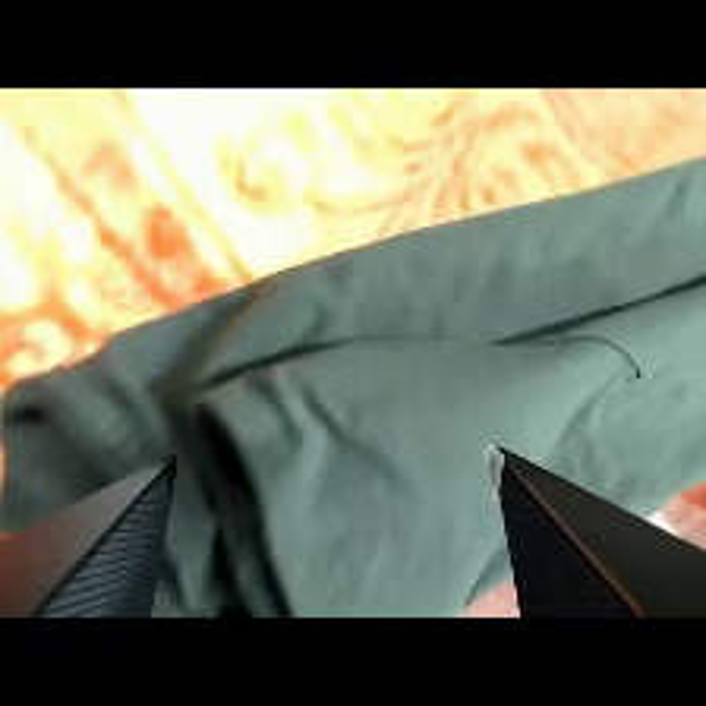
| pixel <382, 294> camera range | 0.245 m. |
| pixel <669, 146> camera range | 0.313 m. |
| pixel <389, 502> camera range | 0.229 m. |
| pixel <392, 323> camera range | 0.248 m. |
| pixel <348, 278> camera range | 0.239 m. |
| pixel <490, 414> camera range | 0.246 m. |
